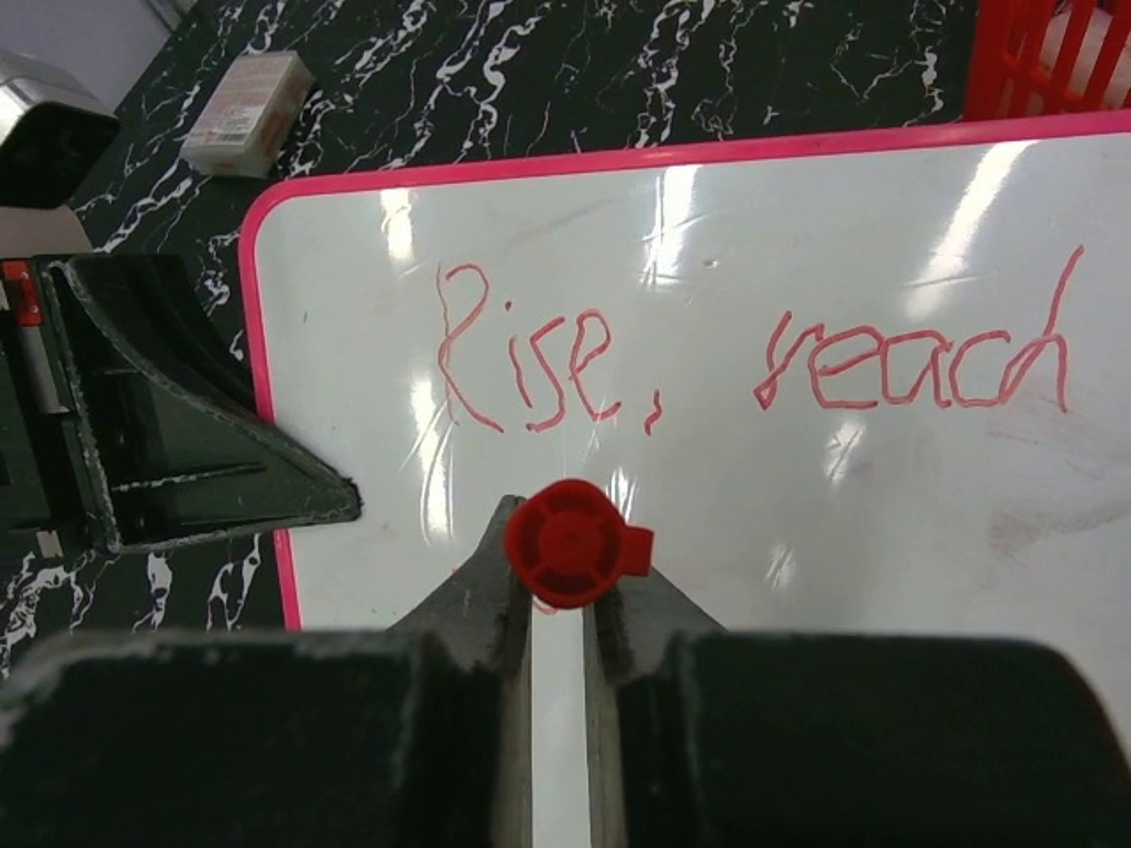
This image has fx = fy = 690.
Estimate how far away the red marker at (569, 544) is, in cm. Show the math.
Real size ≈ 1.6 cm
Endpoints: (516, 572), (621, 517)
Apparent size = √((621 - 516)² + (572 - 517)²) = 119 px
Distance = focal length × real size / apparent size = 690 × 1.6 / 119 = 9.3 cm
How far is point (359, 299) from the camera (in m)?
0.24
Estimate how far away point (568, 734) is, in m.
0.25
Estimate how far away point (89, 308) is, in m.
0.21
